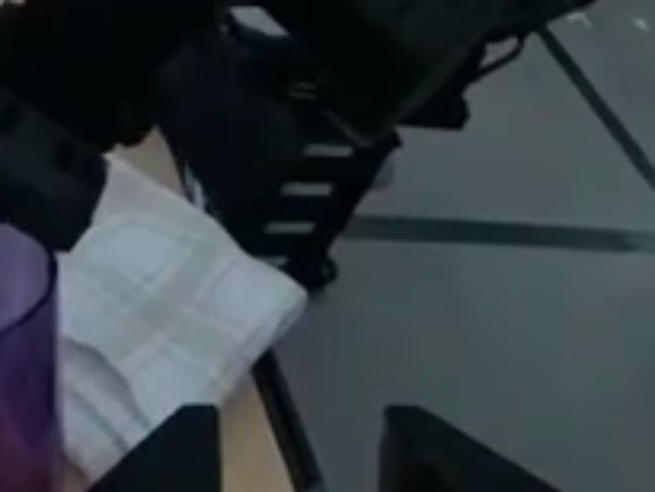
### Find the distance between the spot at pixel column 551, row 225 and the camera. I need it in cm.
Depth: 247.7 centimetres.

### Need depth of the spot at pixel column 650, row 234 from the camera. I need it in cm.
Approximately 262.6 centimetres.

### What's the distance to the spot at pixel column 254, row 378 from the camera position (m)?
Approximately 0.627 metres.

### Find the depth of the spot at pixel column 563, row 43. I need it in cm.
Its depth is about 321.7 centimetres.

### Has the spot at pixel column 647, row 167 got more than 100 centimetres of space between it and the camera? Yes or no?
yes

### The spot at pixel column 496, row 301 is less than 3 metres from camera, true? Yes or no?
yes

